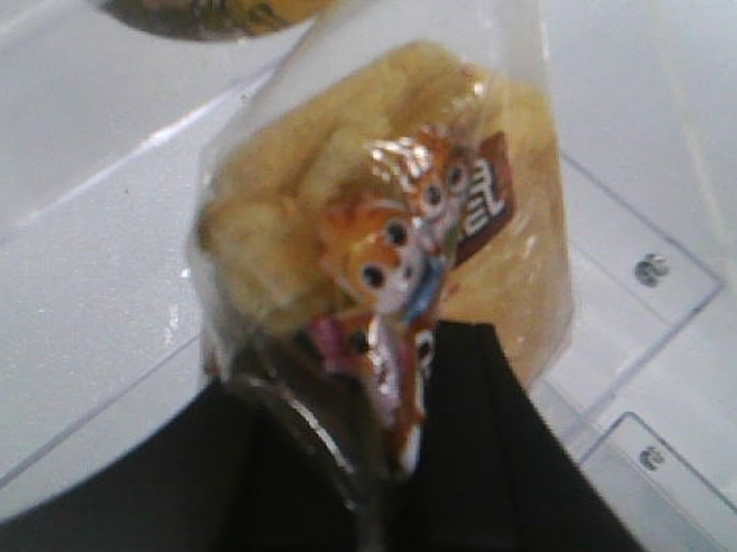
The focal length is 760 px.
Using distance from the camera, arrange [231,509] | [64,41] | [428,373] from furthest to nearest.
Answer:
[64,41], [428,373], [231,509]

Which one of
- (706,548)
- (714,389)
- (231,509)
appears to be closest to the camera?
(231,509)

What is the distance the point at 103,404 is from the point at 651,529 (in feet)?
0.70

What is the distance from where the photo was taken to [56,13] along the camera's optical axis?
41.2cm

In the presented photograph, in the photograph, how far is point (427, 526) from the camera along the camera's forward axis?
0.07 m

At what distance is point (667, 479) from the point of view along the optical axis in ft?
0.97

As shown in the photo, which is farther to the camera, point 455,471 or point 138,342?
point 138,342

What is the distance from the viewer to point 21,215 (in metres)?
0.35

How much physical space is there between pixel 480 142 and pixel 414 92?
0.01 m

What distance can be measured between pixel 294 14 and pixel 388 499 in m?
0.11

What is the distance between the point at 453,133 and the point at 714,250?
26.6cm

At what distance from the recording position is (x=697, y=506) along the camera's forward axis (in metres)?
0.29

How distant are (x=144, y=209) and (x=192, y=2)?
0.744ft

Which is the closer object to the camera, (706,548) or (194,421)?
(194,421)

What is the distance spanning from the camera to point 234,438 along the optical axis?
84mm

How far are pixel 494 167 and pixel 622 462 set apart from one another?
0.21 metres

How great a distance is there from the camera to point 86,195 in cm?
35.6

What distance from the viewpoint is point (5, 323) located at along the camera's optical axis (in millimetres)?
330

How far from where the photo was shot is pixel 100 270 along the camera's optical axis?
34.0cm

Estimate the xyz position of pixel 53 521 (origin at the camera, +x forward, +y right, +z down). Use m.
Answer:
(0.071, -0.028, 0.021)

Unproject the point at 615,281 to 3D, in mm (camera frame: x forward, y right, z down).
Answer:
(334, 108, 2)

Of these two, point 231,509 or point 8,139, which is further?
point 8,139

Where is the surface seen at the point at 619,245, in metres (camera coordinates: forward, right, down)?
(0.342, 0.112, -0.014)
